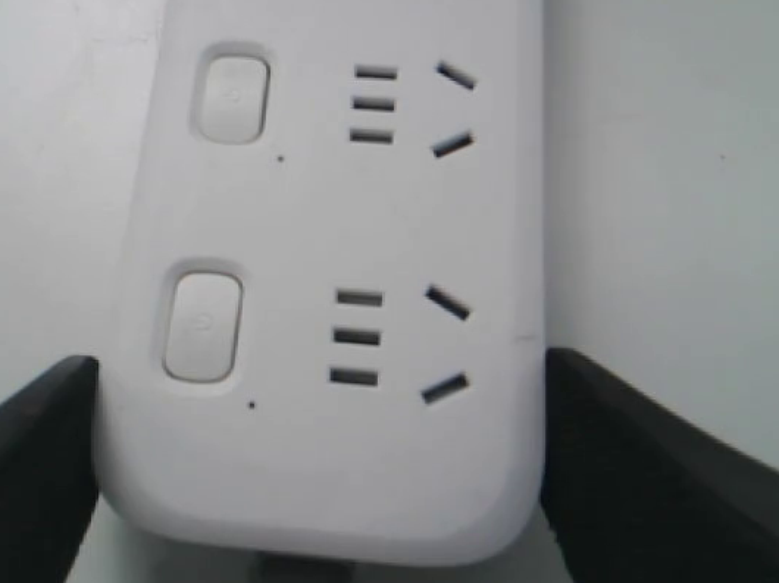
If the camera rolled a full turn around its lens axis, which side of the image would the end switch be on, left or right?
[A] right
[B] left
[B]
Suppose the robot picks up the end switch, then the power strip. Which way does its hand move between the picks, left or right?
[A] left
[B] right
[B]
